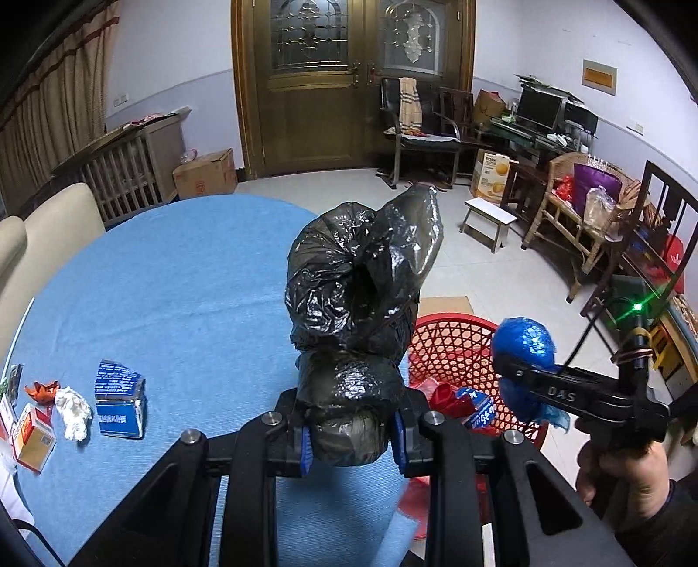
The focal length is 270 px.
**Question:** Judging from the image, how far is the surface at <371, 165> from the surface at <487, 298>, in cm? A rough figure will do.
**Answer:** around 188 cm

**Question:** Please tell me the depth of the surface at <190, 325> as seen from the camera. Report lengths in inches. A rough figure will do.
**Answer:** around 11 in

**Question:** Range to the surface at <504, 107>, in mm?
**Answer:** around 1745 mm

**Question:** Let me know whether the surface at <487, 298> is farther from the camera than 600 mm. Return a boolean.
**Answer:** true

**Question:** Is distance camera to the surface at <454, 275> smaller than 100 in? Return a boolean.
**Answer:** true

